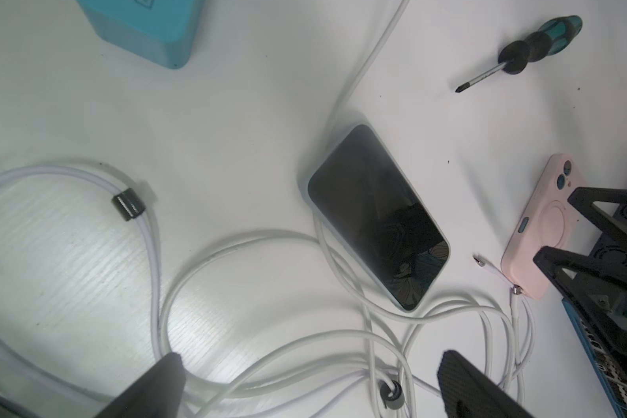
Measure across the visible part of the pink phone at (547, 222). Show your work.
True size ≈ 14.6 cm
Opposite edges: (519, 285), (574, 164)
Size in pixels = sqrt((574 - 519)^2 + (285 - 164)^2) = 133 px
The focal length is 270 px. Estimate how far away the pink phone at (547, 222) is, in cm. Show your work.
Depth = focal length * true size / size in pixels = 270 * 14.6 / 133 = 29.6 cm
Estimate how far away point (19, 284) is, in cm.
13.7
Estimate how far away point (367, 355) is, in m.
0.225
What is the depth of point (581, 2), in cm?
30.0
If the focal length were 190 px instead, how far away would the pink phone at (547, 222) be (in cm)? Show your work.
Depth = focal length * true size / size in pixels = 190 * 14.6 / 133 = 20.9 cm
